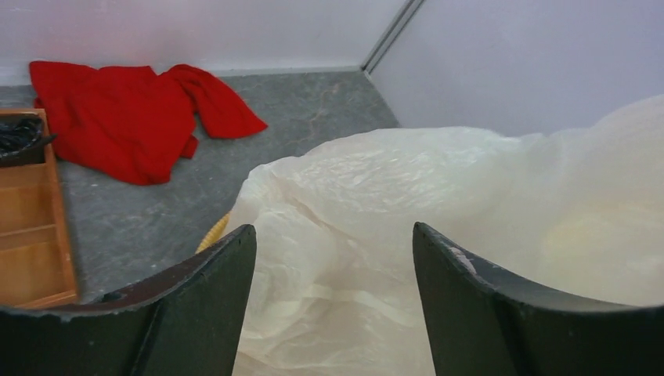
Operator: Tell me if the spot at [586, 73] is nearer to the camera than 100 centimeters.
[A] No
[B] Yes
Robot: B
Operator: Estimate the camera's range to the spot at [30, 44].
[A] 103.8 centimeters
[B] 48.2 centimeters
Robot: B
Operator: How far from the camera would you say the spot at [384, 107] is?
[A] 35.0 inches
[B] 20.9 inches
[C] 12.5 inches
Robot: A
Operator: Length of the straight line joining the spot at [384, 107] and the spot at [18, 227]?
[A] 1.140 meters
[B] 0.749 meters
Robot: B
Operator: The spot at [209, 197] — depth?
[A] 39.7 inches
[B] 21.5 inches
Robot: B
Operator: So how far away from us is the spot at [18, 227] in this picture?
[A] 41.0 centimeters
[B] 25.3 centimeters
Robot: A
